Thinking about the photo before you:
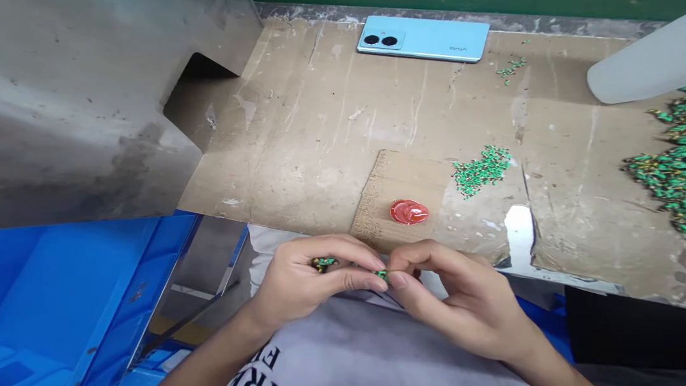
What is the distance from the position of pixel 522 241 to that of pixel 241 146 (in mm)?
374

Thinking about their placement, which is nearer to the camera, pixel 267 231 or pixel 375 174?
pixel 375 174

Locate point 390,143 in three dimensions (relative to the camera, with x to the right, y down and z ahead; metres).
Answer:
(0.060, -0.085, 0.259)

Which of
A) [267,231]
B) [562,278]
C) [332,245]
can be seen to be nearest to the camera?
[332,245]

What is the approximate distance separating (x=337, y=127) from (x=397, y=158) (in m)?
0.096

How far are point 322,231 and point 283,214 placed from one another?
0.056 meters

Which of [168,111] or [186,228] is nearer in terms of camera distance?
[168,111]

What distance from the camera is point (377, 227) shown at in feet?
0.813

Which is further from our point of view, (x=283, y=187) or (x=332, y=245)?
(x=283, y=187)

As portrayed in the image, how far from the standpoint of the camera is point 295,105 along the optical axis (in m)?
0.261

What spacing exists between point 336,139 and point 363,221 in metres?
0.144

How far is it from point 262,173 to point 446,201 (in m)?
0.234

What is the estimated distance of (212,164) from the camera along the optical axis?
0.843 feet

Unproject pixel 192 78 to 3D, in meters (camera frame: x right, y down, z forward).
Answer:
(-0.229, -0.230, 0.264)

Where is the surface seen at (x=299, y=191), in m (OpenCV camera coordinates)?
(-0.056, -0.002, 0.254)

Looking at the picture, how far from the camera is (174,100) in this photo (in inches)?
10.37

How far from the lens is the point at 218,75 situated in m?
0.264

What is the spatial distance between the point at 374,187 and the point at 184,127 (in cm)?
29.3

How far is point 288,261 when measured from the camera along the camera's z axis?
0.166 meters

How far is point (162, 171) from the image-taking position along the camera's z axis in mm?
211

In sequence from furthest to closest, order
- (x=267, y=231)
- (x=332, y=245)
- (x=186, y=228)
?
(x=186, y=228), (x=267, y=231), (x=332, y=245)

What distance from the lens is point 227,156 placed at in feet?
0.844

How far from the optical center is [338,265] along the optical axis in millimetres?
192
